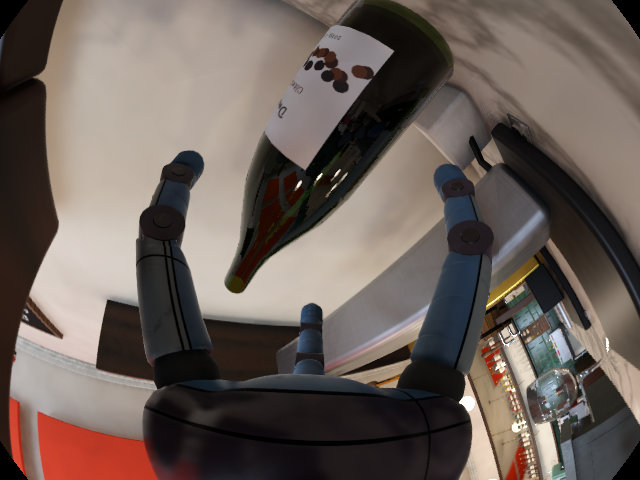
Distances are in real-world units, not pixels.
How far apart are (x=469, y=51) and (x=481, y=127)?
9.8cm

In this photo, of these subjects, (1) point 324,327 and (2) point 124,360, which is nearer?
(1) point 324,327

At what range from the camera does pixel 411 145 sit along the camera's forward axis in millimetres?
349

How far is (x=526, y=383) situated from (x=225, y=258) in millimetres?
4590

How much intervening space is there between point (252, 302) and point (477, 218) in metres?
0.634

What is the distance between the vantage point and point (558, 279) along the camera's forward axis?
0.225 metres

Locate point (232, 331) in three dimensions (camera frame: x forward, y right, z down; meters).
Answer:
(0.671, -0.288, 0.301)

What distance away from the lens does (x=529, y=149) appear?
93 millimetres

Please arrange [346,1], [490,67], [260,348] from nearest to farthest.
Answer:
[490,67] → [346,1] → [260,348]

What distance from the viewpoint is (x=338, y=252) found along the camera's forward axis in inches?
20.89

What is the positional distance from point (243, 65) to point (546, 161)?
1.009 ft

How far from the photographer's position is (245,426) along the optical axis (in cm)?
2.2

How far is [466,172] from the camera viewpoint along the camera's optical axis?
1.388ft

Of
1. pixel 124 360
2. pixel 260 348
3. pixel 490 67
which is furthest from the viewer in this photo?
pixel 260 348

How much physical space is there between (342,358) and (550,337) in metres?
3.966

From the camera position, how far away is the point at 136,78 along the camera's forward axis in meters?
0.166

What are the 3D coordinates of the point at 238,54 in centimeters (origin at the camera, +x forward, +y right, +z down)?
(19.4, -9.6, -22.0)

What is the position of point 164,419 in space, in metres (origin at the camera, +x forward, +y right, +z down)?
(0.026, -0.030, 0.034)

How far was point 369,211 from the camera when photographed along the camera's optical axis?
0.451 metres

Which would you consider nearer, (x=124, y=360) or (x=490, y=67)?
(x=490, y=67)

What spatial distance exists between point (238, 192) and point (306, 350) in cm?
28.6

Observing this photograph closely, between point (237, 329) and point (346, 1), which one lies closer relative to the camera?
point (346, 1)

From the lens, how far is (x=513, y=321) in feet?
8.638
